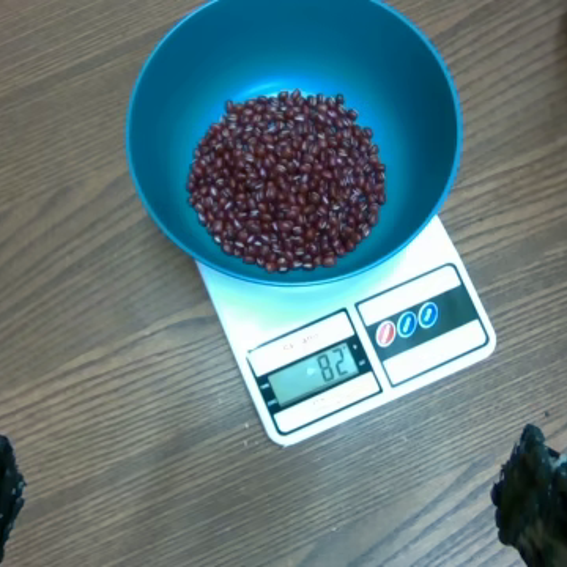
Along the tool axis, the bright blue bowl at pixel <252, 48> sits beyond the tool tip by 26.3 centimetres.
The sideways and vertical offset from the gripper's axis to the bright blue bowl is 1.0 centimetres to the left and 6.5 centimetres up.
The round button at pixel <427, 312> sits 31.6 centimetres from the camera.
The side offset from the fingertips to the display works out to 3.4 centimetres to the right.
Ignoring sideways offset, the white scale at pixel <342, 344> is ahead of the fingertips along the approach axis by 19.5 centimetres.
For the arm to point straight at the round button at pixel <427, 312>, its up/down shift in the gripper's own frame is 8.2 centimetres down.
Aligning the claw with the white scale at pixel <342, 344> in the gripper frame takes 4.5 centimetres to the right and 9.8 centimetres down.
